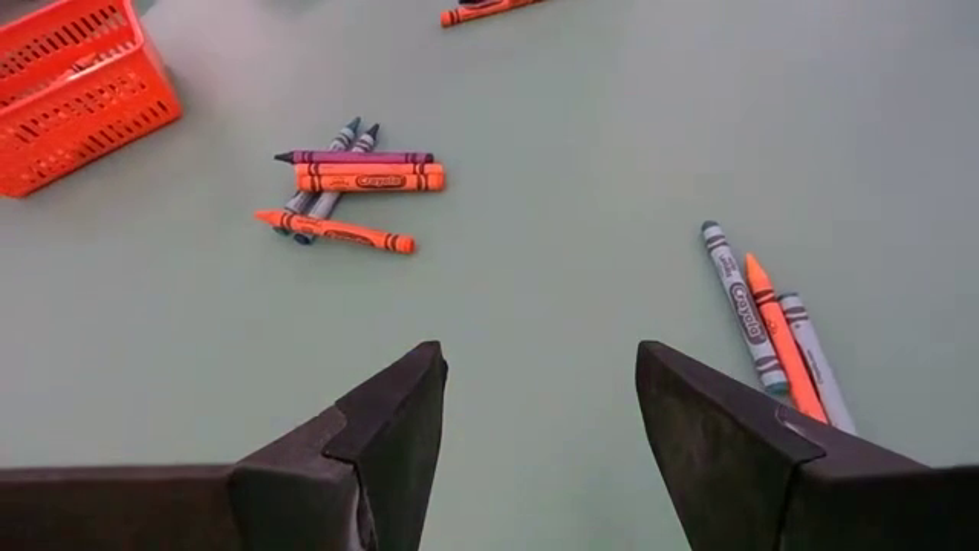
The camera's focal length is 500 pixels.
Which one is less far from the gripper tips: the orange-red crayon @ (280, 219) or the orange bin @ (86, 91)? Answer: the orange-red crayon
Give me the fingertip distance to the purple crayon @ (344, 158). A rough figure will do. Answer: 22 centimeters
